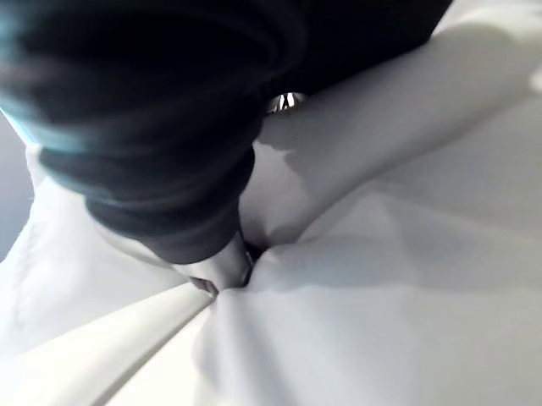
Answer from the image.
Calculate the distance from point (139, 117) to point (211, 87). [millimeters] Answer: 19 mm
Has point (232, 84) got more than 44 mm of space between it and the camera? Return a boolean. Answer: True
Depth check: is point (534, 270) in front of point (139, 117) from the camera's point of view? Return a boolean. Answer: False
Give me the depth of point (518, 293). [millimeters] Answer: 109 mm
